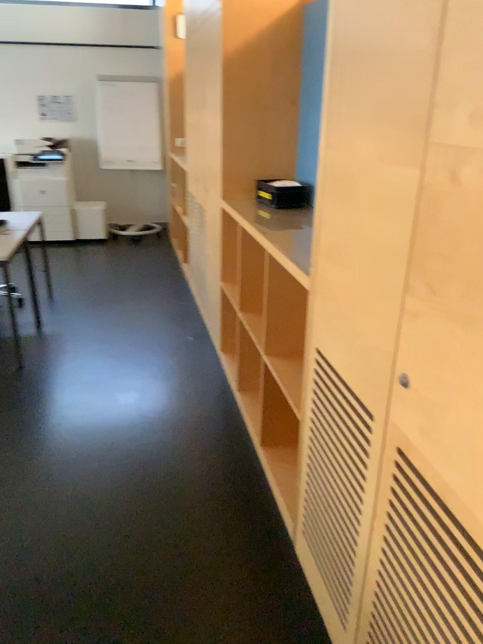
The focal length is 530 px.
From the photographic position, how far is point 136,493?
2.33 m

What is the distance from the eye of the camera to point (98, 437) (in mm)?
2707

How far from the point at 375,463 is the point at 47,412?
2.13 meters

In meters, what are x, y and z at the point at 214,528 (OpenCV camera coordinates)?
(-0.11, 0.85, 2.14)

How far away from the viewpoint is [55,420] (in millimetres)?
2848

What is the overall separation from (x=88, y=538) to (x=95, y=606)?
319 millimetres

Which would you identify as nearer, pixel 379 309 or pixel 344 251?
pixel 379 309

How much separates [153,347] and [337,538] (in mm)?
2311

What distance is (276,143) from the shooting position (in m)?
3.11

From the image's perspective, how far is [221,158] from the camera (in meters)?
3.08

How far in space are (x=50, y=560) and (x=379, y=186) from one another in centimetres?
175

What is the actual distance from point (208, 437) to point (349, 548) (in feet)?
4.25

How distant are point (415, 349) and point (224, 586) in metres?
1.25

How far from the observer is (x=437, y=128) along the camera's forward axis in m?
0.96

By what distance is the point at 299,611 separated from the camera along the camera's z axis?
70.6 inches

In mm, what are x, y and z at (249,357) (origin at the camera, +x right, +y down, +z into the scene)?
(46, 229, 2900)

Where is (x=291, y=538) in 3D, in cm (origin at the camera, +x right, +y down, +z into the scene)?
(20, 86, 207)

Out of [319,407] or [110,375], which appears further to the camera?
[110,375]

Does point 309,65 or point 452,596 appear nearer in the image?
point 452,596

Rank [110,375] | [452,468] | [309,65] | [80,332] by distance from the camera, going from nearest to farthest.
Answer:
[452,468] → [309,65] → [110,375] → [80,332]

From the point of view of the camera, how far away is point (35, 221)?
13.5ft

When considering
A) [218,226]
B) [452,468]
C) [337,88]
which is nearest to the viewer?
[452,468]

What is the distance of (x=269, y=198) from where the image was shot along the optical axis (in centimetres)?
283
